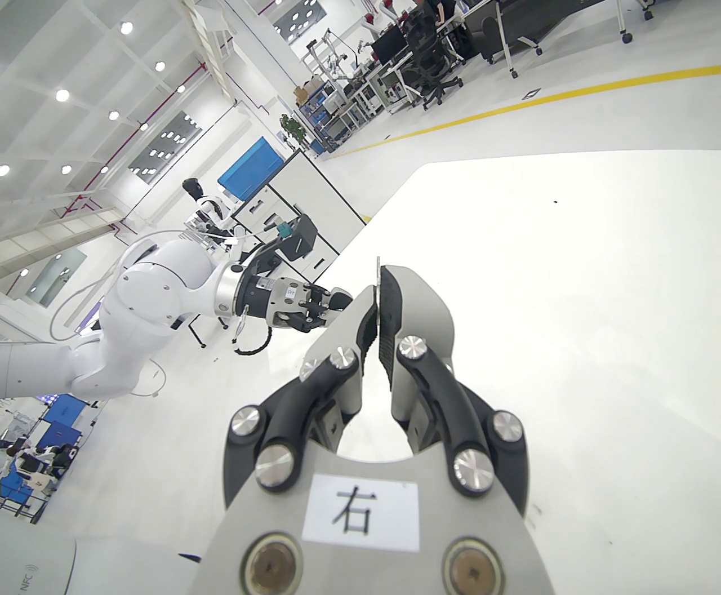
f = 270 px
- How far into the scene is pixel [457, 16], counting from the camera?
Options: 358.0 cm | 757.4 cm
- 358.0 cm
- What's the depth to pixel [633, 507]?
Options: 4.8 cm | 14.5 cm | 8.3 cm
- 14.5 cm
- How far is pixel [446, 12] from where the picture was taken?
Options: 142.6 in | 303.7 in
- 142.6 in
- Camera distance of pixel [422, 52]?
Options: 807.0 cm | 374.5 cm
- 374.5 cm
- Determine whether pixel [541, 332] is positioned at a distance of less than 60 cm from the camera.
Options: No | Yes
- Yes
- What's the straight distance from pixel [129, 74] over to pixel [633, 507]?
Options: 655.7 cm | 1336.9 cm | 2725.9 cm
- 655.7 cm
